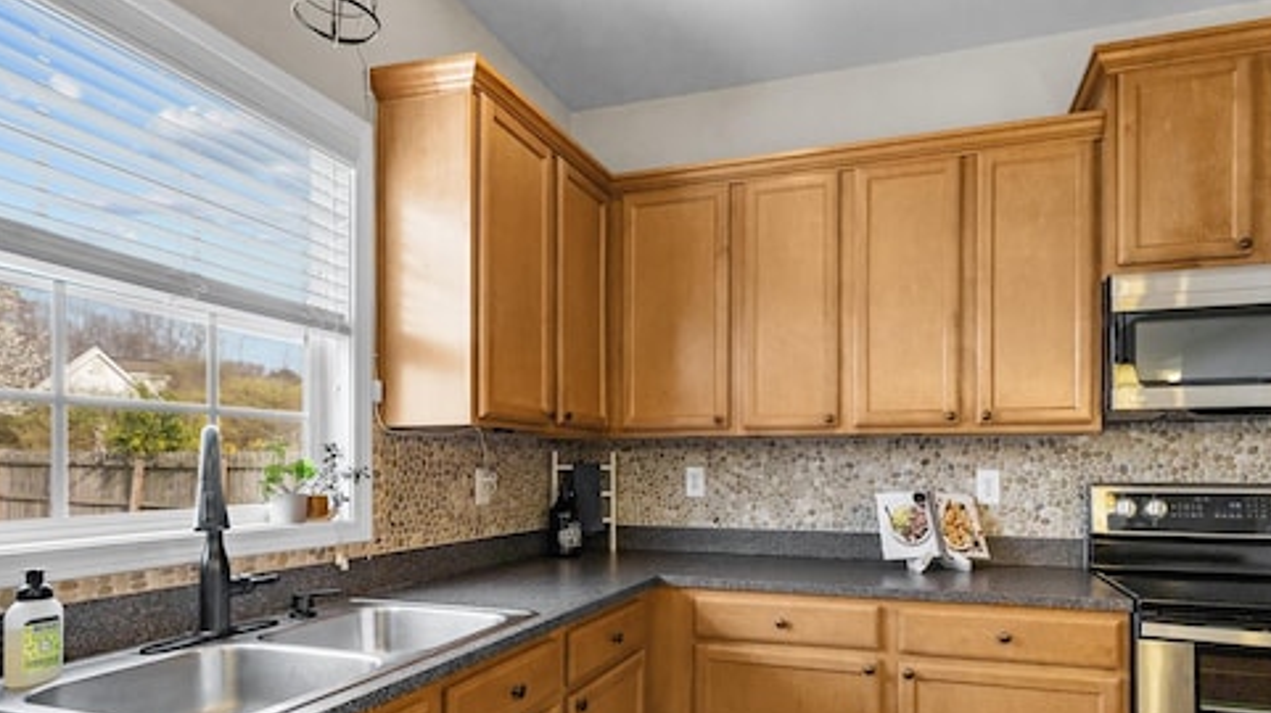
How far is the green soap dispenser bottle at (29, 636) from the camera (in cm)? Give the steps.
Opposite edges: (33, 569), (33, 687)
Physical size ≈ 19.4 cm
Apparent size = 687 - 569 = 118 px
Focal length ≈ 740 px
Distance from the camera = focal length * physical size / apparent size = 740 * 19.4 / 118 = 121.7 cm
